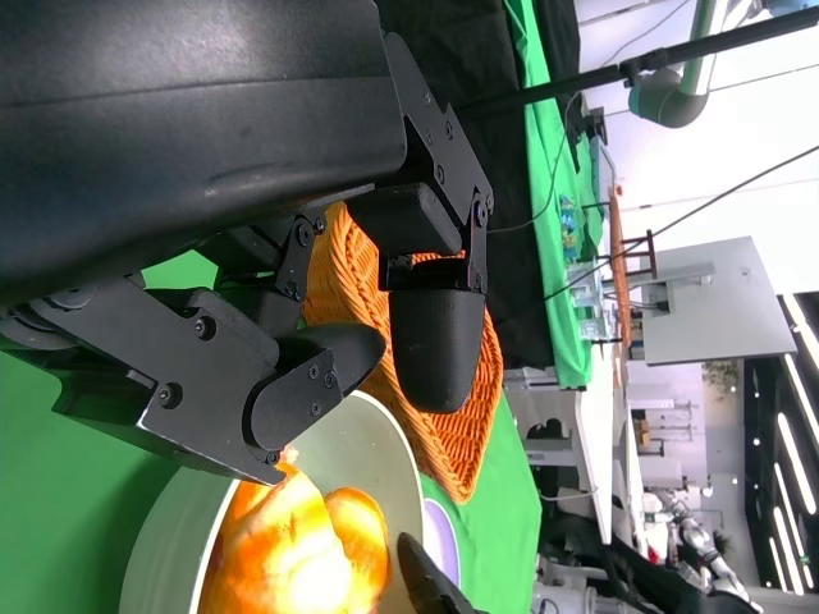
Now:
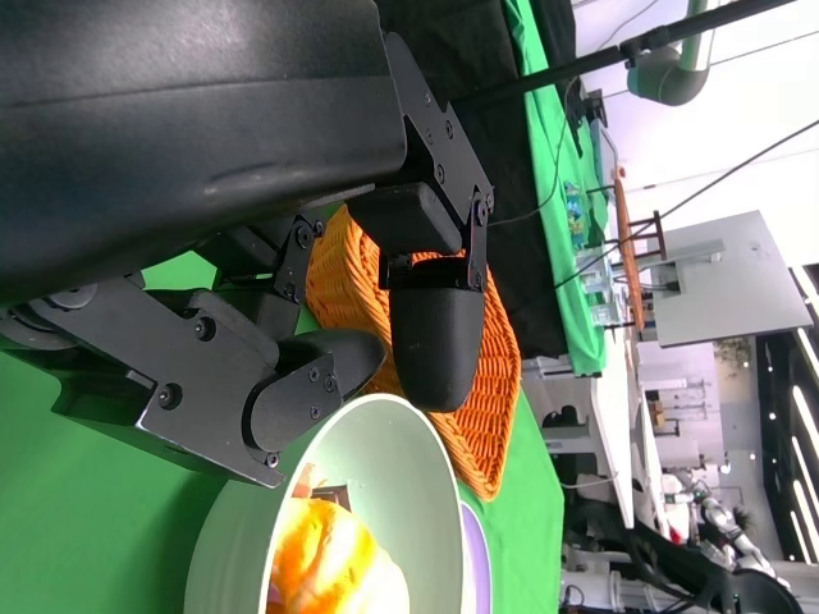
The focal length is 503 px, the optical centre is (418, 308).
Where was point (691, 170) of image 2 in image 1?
[687, 193]
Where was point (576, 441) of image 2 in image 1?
[558, 454]
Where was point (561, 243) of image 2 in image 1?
[553, 256]
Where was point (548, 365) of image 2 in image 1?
[534, 376]
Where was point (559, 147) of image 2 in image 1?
[557, 161]
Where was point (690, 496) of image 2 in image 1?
[669, 516]
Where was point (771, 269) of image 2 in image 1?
[759, 294]
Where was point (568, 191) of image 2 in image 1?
[563, 204]
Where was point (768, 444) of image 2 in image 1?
[751, 470]
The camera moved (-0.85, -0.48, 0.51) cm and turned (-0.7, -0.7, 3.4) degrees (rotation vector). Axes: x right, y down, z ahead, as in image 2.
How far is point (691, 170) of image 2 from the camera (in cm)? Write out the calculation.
Same point in image 1: (687, 193)
Lens distortion: small
With the camera's turn undone = (687, 193) rotated by (0.7, 0.7, -3.4) degrees = (688, 170)
Shift in x = 688 - 691 = -3 px, too small to triangulate
Depth ≈ 193.9 cm
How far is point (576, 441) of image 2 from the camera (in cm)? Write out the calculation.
Same point in image 1: (558, 454)
Lens distortion: small
With the camera's turn undone = (558, 454) rotated by (0.7, 0.7, -3.4) degrees = (572, 439)
Shift in x = 572 - 576 = -4 px, too small to triangulate
Depth ≈ 142.3 cm
